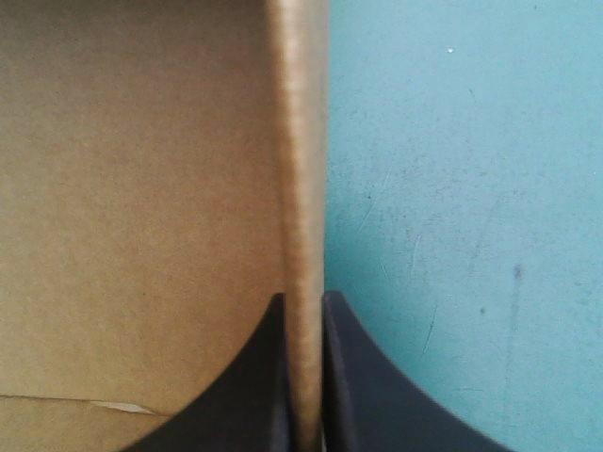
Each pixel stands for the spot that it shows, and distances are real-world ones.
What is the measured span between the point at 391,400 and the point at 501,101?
0.349 meters

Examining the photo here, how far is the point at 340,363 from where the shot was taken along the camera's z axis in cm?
8.5

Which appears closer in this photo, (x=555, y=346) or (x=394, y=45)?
(x=555, y=346)

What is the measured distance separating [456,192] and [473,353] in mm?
118

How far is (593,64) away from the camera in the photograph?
363 millimetres

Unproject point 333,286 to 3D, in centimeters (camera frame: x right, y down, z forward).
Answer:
(2.6, 6.4, 36.0)

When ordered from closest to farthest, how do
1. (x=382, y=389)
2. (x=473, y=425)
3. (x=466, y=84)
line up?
(x=382, y=389)
(x=473, y=425)
(x=466, y=84)

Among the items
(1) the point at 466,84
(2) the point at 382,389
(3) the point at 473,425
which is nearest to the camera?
(2) the point at 382,389

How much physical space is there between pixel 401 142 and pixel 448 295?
124 millimetres

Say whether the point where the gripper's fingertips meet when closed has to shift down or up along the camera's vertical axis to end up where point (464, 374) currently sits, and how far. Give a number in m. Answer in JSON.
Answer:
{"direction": "down", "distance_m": 0.087}

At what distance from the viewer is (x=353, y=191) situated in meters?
0.375

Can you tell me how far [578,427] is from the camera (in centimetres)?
30.9

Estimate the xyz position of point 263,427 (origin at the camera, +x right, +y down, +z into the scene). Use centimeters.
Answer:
(-0.5, 3.1, 6.5)

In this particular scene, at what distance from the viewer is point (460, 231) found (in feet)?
1.155

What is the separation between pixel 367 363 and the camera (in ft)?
0.279

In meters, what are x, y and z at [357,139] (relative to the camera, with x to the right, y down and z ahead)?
(0.048, -0.053, 0.384)

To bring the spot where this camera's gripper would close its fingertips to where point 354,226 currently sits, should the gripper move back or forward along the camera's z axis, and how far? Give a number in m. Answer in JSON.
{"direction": "forward", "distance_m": 0.245}

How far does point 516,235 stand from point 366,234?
10.9 centimetres

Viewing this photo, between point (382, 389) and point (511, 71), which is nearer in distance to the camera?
point (382, 389)

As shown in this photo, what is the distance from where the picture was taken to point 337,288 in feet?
1.178

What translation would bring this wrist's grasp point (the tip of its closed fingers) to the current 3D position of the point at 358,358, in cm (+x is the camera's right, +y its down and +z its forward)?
(0.9, -0.4, -3.6)

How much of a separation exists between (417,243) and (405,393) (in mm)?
289

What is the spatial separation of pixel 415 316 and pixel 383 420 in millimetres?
291

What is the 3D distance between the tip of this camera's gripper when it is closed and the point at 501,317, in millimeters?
258

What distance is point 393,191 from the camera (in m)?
0.369

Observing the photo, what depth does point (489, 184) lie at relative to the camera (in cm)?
35.6
